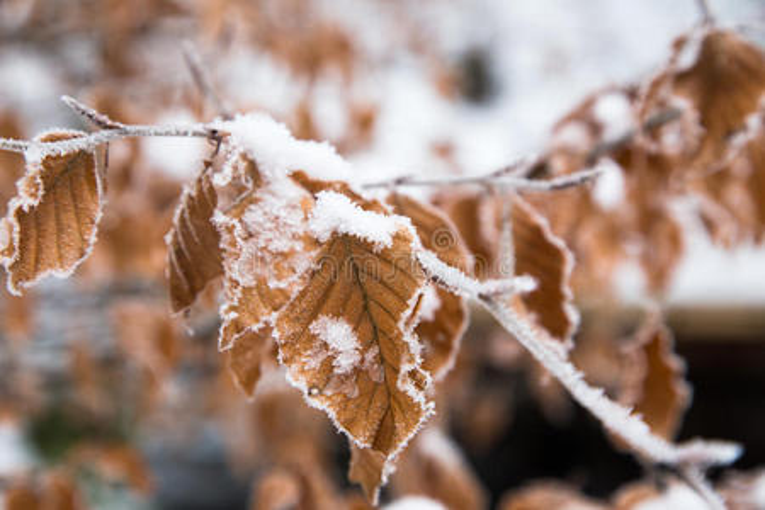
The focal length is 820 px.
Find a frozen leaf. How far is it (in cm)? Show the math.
Pixel: (359, 340)
Opposite edges: (347, 235), (385, 461)
Size in pixels = √((385 - 347)² + (461 - 235)²) = 229 px
True size ≈ 5.5 cm
Distance = focal length · true size / size in pixels = 820 · 5.5 / 229 = 19.7 cm
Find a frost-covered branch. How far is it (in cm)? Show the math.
Pixel: (498, 181)
Opposite edges: (364, 186), (604, 170)
Size in pixels = √((604 - 364)² + (186 - 170)²) = 241 px
True size ≈ 7.4 cm
Distance = focal length · true size / size in pixels = 820 · 7.4 / 241 = 25.2 cm
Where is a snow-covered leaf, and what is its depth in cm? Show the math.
Pixel: (192, 243)
Opposite edges: (184, 308), (208, 164)
Size in pixels = √((208 - 184)² + (308 - 164)²) = 146 px
True size ≈ 4.1 cm
Distance = focal length · true size / size in pixels = 820 · 4.1 / 146 = 23.0 cm
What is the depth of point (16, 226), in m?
0.21
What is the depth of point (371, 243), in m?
0.20
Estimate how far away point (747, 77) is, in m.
0.28
